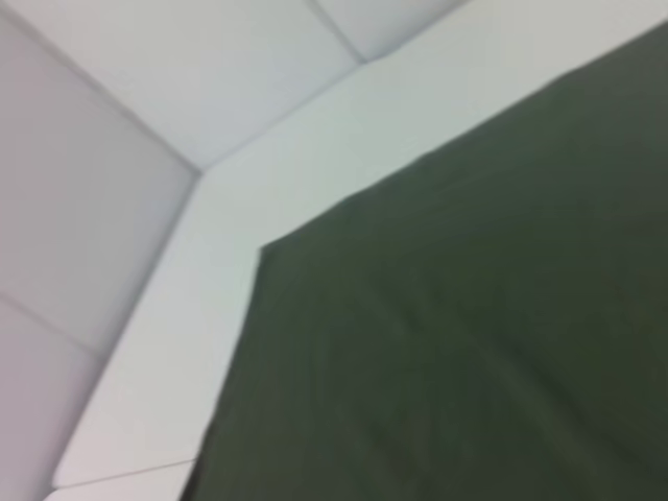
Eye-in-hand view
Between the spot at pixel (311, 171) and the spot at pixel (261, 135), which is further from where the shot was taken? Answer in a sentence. Between the spot at pixel (261, 135) and the spot at pixel (311, 171), the greater distance from the camera belongs to the spot at pixel (261, 135).
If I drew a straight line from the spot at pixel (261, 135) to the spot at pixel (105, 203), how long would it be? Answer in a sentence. The spot at pixel (105, 203) lies at a distance from the spot at pixel (261, 135) of about 261 millimetres.
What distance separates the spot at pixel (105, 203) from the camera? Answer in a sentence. The estimated depth of the spot at pixel (105, 203) from the camera is 981 millimetres.
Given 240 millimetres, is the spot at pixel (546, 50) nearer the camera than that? no
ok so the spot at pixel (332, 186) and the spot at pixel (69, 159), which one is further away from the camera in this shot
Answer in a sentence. Depth comparison of the spot at pixel (332, 186) and the spot at pixel (69, 159): the farther is the spot at pixel (69, 159).
